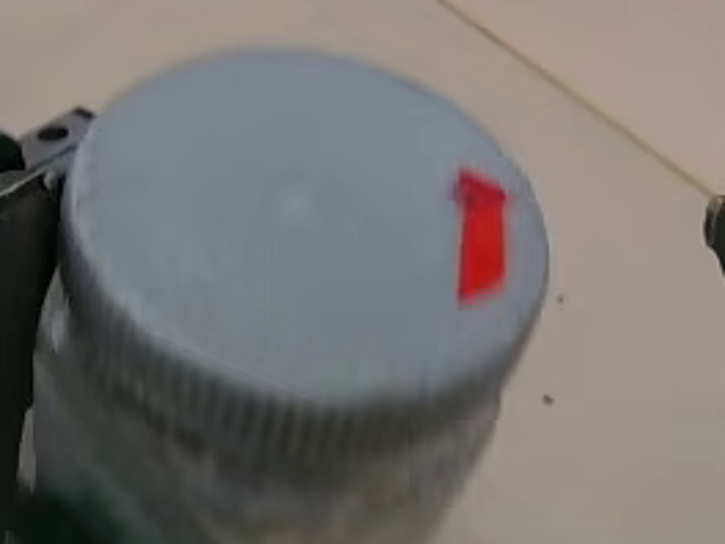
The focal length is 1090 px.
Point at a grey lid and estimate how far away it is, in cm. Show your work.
Pixel: (297, 234)
Opposite edges: (67, 236), (546, 273)
Span in the image = √((546 - 67)² + (273 - 236)²) = 480 px
Physical span ≈ 4.4 cm
Distance from the camera = focal length · physical span / span in the image = 1090 · 4.4 / 480 = 10.0 cm
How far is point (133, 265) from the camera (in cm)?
9.3
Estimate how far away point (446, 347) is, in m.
0.092
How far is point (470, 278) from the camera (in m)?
0.099
